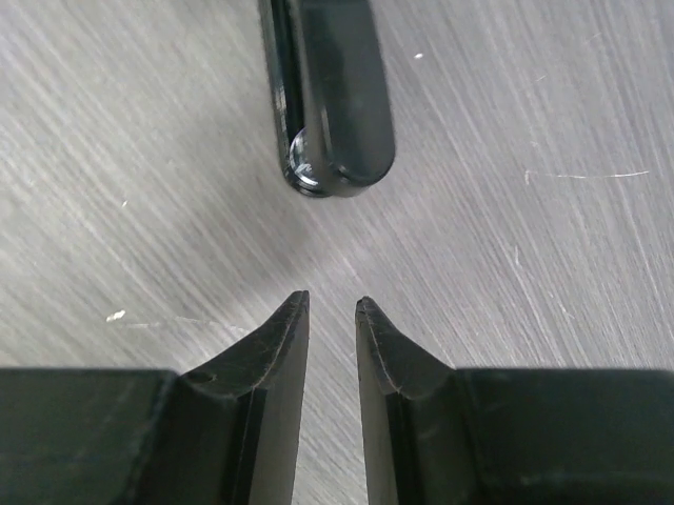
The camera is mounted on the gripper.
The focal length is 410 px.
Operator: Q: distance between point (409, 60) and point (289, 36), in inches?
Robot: 2.4 in
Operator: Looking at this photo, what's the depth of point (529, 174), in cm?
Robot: 24.1 cm
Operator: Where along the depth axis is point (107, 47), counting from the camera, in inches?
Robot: 6.6 in
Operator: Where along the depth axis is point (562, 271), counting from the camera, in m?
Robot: 0.267 m
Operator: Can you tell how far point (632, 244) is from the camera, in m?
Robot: 0.280 m
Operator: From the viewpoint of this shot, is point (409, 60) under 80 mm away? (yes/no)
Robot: No
